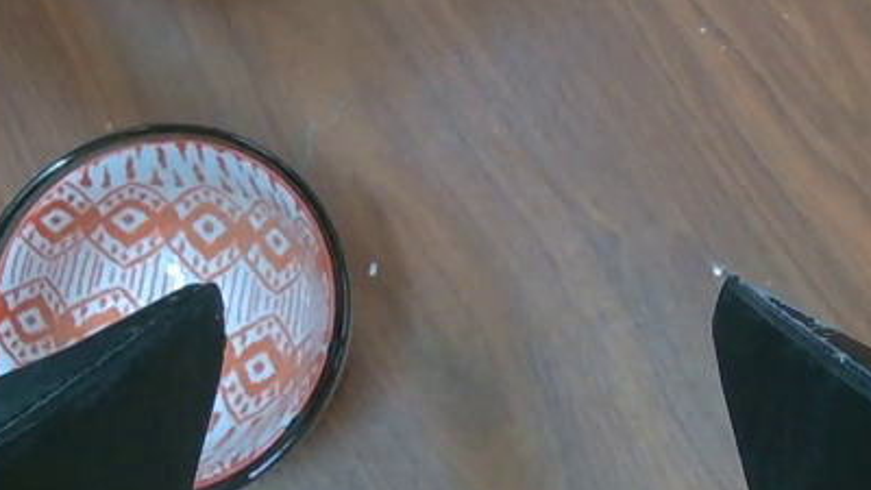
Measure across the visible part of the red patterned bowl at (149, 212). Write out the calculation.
Actual size ≈ 13.0 cm
Edges: (12, 204), (335, 386)
Apparent size = sqrt((335 - 12)^2 + (386 - 204)^2) = 371 px
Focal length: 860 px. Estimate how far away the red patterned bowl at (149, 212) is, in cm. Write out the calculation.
Depth = focal length * actual size / apparent size = 860 * 13.0 / 371 = 30.1 cm
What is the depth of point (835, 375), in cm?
9.9
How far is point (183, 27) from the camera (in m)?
0.378
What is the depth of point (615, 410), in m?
0.339
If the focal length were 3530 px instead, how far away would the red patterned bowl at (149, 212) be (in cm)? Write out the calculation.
Depth = focal length * actual size / apparent size = 3530 * 13.0 / 371 = 123.7 cm
